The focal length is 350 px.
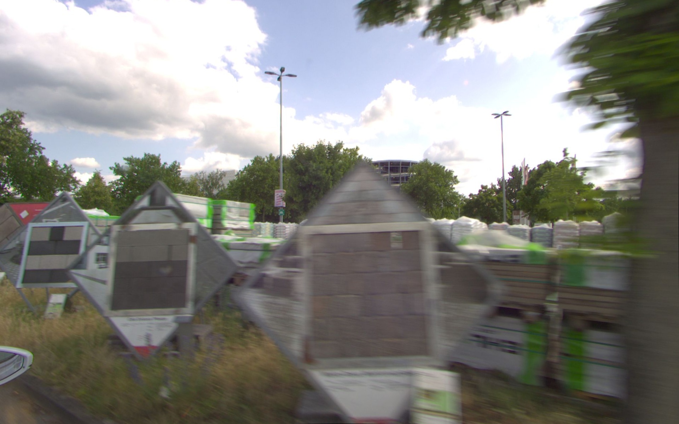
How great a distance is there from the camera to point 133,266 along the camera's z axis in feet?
11.8

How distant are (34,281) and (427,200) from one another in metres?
58.0

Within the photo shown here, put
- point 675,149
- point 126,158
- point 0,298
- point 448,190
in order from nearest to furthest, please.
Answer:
point 675,149 < point 0,298 < point 126,158 < point 448,190

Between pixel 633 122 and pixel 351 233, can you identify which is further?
pixel 351 233

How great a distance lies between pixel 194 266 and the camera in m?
3.58

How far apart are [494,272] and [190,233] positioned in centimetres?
304

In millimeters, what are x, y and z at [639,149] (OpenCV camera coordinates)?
(1433, -317, 1658)

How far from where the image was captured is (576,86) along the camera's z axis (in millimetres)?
1794

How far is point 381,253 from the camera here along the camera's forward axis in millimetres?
2395

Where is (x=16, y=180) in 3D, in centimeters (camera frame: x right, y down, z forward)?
(-3609, -412, 3873)

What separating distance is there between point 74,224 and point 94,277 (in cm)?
200

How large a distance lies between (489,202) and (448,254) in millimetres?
47736

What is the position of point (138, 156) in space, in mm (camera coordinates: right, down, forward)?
(-26630, -7857, 45821)

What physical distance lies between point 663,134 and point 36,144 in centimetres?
5384

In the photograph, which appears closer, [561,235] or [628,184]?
[628,184]

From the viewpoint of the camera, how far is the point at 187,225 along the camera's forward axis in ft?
12.0

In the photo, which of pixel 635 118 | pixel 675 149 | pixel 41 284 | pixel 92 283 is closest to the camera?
pixel 675 149

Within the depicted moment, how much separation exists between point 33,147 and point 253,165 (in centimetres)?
2470

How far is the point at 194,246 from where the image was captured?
3.62 metres

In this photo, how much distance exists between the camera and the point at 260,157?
52.3 metres

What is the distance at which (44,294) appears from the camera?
18.5ft

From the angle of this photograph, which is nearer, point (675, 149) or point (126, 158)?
point (675, 149)

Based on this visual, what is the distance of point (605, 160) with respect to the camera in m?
1.64
